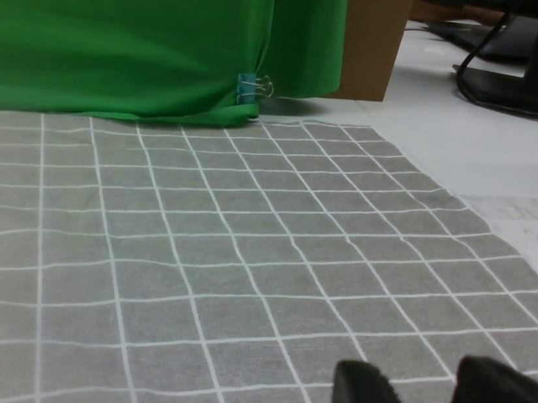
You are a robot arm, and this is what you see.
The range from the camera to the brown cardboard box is 68 cm.
